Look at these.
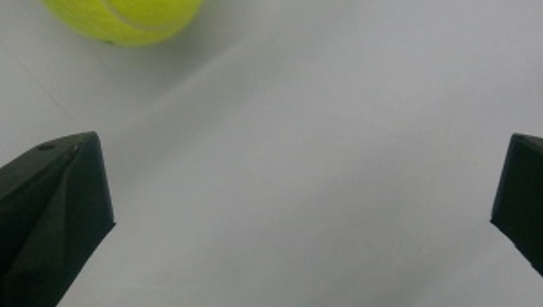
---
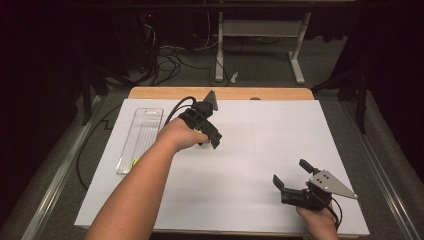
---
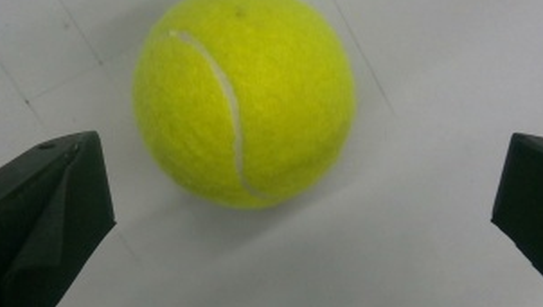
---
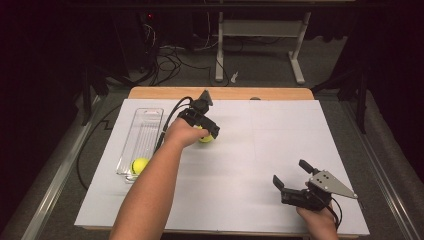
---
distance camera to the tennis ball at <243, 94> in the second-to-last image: 0.09 meters.
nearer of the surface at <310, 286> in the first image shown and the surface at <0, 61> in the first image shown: The surface at <0, 61> in the first image shown.
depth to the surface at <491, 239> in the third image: 0.17 meters.
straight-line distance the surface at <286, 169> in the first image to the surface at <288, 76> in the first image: 0.05 meters.
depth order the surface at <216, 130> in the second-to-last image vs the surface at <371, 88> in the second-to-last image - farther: The surface at <371, 88> in the second-to-last image.
